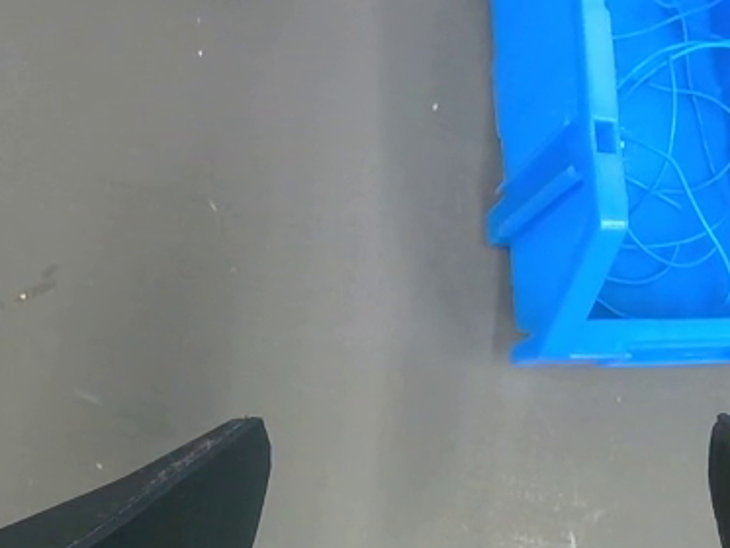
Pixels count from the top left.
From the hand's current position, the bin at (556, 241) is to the right.
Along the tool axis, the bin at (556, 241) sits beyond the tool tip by 13 centimetres.
